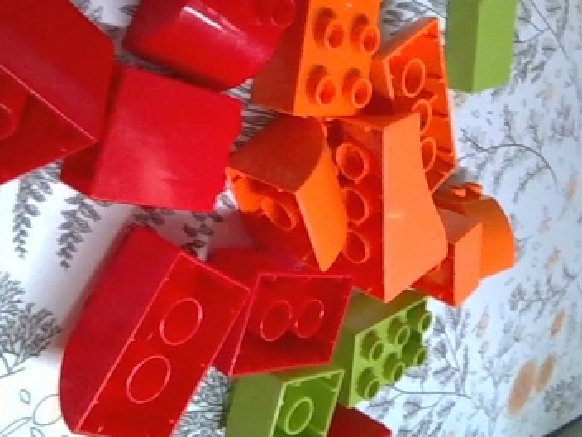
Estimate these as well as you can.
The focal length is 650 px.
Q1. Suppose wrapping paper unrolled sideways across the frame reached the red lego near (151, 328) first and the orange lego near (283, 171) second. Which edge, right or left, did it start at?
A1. left

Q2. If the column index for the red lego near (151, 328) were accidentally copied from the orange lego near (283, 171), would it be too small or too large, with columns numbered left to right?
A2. too large

